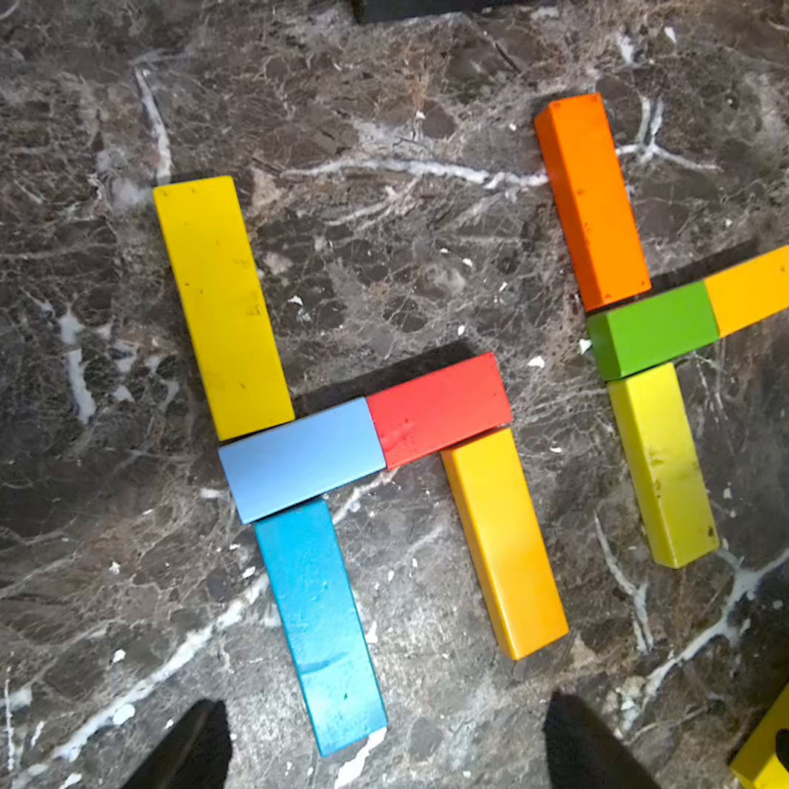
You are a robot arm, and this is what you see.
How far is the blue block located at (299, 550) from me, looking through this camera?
roughly 194 millimetres
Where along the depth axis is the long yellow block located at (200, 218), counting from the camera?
roughly 187 millimetres
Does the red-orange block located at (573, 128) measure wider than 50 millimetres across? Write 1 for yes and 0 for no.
0
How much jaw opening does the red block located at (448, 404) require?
roughly 29 millimetres
